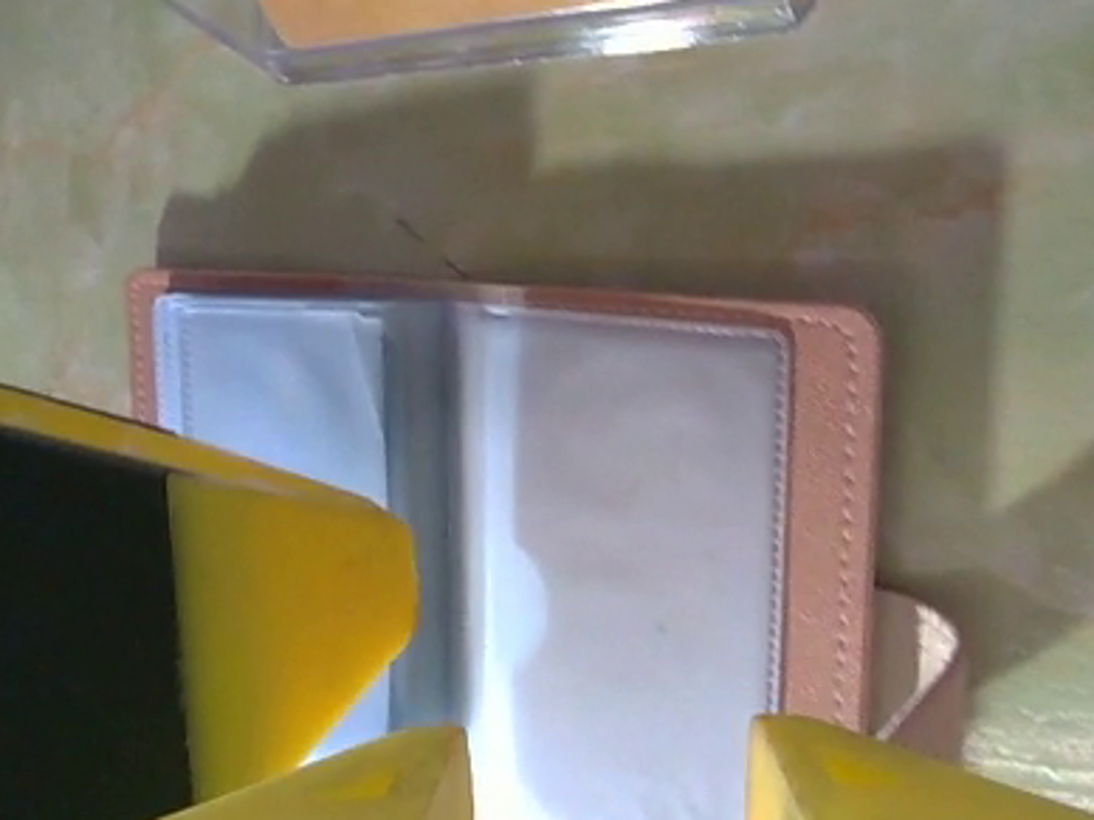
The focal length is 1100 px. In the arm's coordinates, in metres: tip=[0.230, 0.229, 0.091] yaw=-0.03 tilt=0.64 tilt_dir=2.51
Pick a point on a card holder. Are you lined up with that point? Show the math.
Card holder: at (627, 477)
Spot straight below the gripper: (880, 558)
Error right in the picture ≈ -0.036 m
Error up in the picture ≈ 0.010 m
Picture right, in the arm's axes = (cos(yaw), sin(yaw)) = (cos(-0.03), sin(-0.03)) = (1.000, -0.030)
Picture up, in the arm's axes = (-sin(yaw), cos(yaw)) = (0.030, 1.000)
Move = error right × picture right + error up × picture up = -0.036 × (1.000, -0.030) + 0.010 × (0.030, 1.000) = (-0.036, 0.011) m
New position = tip + move = (0.230, 0.229) + (-0.036, 0.011) = (0.194, 0.240) m
Length of the move = √((-0.036)² + 0.011²) = 0.038 m
Lined up (within 0.02 m)? 0.038 ≥ 0.02, so no
